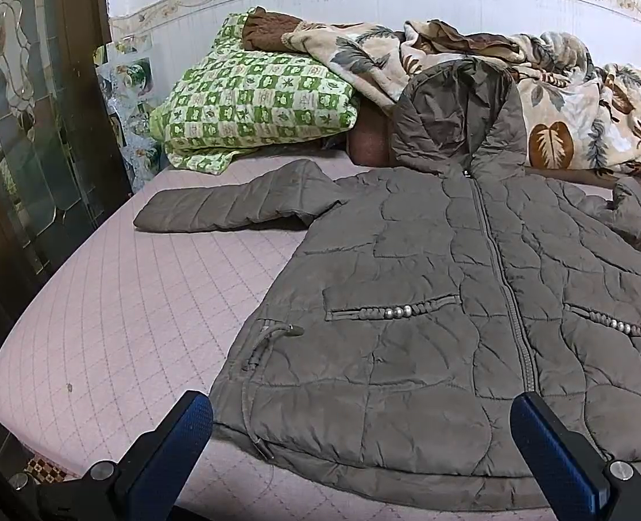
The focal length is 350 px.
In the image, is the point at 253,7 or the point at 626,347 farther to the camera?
the point at 253,7

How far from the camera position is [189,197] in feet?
2.201

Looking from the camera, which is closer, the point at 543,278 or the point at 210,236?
the point at 543,278

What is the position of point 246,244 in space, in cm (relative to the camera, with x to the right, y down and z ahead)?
(-11.4, -2.5, 53.3)

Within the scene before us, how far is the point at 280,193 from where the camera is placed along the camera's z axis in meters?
0.556

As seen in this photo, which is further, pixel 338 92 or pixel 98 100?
pixel 98 100

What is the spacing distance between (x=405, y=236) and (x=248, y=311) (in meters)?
0.220

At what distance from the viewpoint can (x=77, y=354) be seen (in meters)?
0.375

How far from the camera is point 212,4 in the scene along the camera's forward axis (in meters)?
0.903

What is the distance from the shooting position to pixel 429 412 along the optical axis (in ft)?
0.781

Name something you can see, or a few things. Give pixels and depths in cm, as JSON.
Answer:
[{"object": "blanket", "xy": [566, 97], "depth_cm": 62.2}, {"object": "coat", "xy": [480, 321], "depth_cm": 31.1}, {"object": "bed", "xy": [135, 321], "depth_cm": 41.2}]

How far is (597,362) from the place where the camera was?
0.242 metres

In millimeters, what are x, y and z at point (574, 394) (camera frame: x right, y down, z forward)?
(209, 109, 223)

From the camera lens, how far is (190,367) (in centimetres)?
34.2

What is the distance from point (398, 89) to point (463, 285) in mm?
510

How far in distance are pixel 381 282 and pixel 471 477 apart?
8.86 inches

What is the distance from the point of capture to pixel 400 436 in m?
0.226

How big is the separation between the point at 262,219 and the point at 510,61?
0.708m
